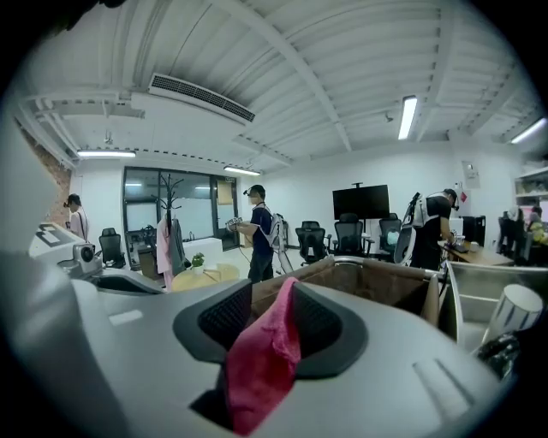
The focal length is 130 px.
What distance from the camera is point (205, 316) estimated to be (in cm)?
5.2

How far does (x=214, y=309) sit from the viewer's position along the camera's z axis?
6.0 centimetres

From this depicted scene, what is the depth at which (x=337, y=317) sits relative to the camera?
0.052 meters

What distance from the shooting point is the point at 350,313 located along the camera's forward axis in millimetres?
52

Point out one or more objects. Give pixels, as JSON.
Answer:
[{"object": "cloth", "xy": [265, 359]}]

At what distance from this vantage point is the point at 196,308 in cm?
5.3

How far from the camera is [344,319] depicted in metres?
0.049
